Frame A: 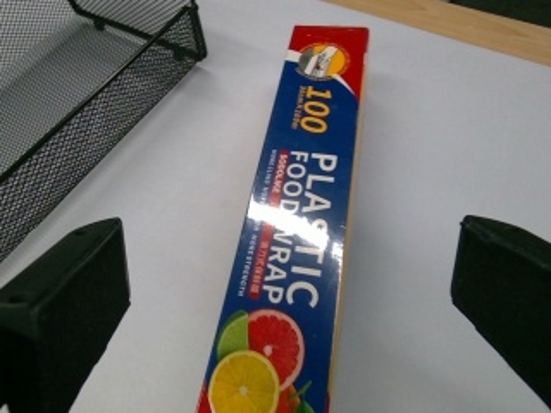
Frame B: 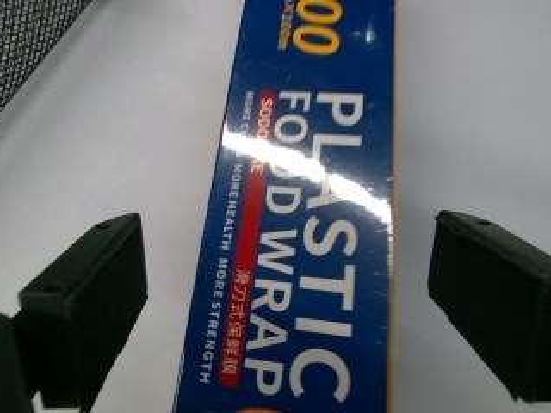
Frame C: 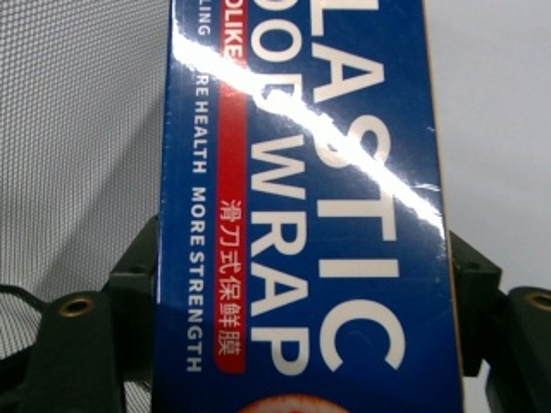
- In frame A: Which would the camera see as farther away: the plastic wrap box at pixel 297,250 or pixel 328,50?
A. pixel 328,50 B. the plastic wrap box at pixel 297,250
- A.
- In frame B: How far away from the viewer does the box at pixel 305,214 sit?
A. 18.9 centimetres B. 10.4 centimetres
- B.
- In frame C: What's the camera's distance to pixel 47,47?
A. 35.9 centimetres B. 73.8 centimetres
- A.
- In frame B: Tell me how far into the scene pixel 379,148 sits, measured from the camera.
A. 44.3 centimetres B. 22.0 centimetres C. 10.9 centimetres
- C.
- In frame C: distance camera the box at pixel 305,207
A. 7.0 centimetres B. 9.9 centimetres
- A.
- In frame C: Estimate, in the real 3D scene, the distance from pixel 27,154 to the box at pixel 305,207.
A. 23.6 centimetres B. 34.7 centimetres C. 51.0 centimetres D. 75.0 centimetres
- B.
